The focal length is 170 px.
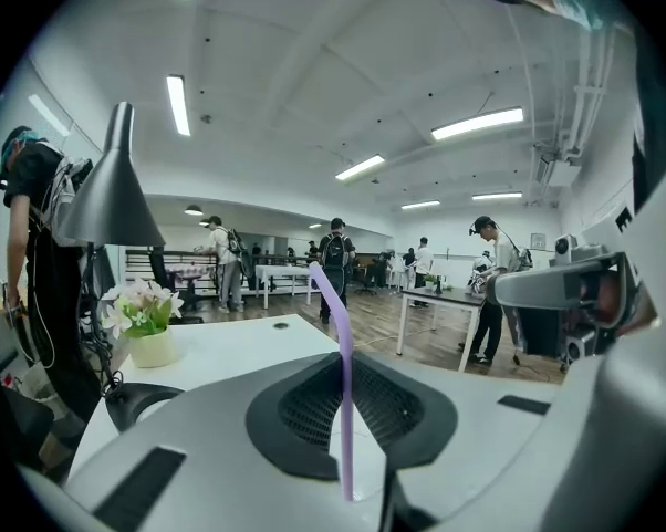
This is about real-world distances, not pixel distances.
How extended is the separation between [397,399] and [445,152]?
14.441 ft

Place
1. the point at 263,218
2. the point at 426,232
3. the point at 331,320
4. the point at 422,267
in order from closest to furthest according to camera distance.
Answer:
the point at 331,320
the point at 422,267
the point at 263,218
the point at 426,232

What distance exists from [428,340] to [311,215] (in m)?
4.02

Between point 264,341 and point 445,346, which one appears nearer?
point 264,341

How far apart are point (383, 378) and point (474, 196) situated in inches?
197.16

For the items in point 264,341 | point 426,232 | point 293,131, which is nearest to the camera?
point 264,341

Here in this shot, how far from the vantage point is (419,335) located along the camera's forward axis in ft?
7.20

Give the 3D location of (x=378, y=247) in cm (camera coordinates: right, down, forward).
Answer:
(167.6, -69.8, 595.5)

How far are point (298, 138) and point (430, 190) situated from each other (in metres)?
4.01

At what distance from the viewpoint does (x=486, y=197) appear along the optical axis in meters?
2.98

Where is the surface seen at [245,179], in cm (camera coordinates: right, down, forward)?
(-209.9, -205.6, 351.4)

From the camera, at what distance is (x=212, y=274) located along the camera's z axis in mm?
2684

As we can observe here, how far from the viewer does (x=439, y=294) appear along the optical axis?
1.52 metres

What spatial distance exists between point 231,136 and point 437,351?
17.896 feet

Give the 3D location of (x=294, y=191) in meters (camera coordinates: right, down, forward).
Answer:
(-1.024, -1.976, 4.220)

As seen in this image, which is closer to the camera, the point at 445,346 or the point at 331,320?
the point at 445,346

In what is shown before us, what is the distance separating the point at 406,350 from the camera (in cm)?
180.7

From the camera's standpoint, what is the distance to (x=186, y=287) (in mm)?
1962

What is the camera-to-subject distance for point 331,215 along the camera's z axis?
4840mm

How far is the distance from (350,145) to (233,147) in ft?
8.90

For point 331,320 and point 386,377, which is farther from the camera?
point 331,320

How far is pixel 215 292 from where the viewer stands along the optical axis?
301.7 centimetres

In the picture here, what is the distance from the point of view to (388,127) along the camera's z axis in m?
2.61
